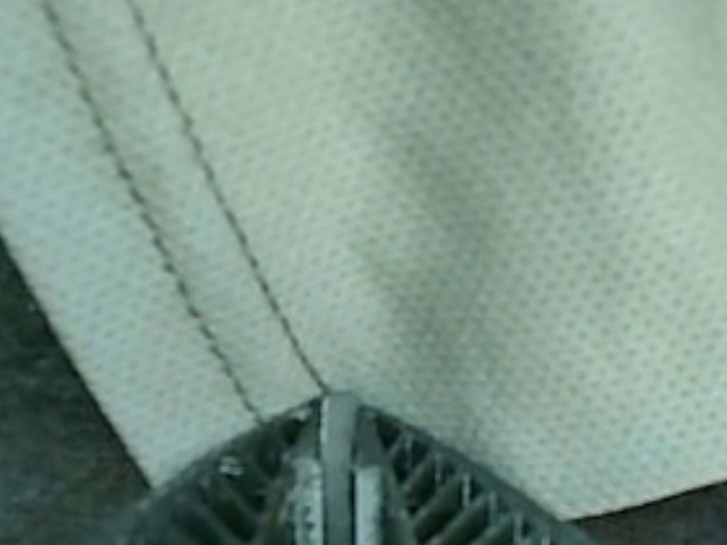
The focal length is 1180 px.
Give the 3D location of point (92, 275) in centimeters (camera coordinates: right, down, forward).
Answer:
(-3.2, 0.0, 14.3)

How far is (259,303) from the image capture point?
0.14m

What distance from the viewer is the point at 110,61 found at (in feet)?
0.46

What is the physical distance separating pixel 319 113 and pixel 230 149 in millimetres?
11

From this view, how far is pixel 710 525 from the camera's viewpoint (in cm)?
15.3

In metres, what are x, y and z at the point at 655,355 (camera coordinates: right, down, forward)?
(0.036, 0.010, 0.143)

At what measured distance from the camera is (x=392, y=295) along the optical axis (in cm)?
14.7

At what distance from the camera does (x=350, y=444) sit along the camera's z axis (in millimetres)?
143

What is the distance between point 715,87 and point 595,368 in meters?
0.04

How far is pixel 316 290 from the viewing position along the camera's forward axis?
5.68 inches

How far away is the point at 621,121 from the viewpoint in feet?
0.45

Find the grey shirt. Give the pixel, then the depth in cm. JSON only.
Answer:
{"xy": [689, 19], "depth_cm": 13.9}

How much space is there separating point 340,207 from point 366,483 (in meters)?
0.03

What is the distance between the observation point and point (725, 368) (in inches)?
5.64
